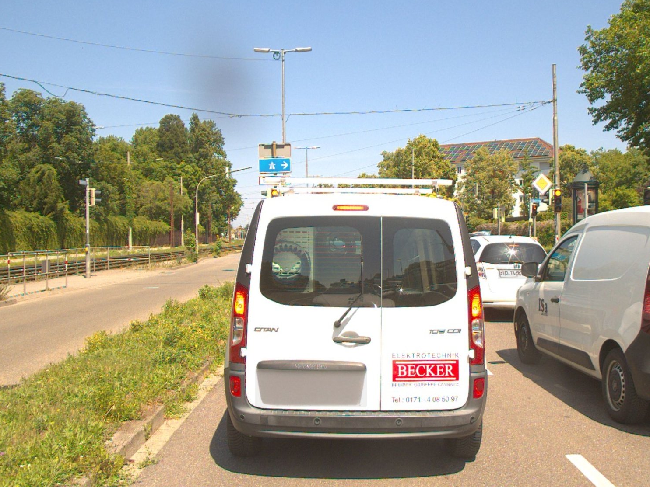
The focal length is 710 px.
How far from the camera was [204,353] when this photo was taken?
8.03m

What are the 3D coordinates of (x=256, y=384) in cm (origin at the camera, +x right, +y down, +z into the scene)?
(-42, 83, 439)

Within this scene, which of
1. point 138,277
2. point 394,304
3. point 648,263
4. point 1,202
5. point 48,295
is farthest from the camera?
point 1,202

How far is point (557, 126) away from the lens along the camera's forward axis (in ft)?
131

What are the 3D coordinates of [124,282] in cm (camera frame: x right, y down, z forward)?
(-708, 131, 2529)

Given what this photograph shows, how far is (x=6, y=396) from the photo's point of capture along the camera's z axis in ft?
20.1

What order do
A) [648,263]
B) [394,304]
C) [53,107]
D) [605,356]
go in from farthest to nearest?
[53,107] → [605,356] → [648,263] → [394,304]

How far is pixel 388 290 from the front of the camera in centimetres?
443

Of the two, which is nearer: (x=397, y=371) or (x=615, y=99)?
(x=397, y=371)

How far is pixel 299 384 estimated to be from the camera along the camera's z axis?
431 centimetres

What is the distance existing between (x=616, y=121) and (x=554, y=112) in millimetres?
4509

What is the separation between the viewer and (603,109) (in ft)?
147

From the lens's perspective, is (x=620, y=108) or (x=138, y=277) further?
(x=620, y=108)

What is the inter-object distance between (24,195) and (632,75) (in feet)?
145

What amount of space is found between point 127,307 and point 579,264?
11.1 metres

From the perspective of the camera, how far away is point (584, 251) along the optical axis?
7.03 metres

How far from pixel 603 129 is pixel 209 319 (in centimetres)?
3993

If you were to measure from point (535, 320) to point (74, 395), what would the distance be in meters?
5.14

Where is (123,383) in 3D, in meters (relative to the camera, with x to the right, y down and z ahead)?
(-1.81, 1.20, 6.47)

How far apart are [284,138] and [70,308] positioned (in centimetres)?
1445

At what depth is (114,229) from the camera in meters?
73.3

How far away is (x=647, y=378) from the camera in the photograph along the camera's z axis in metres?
5.44
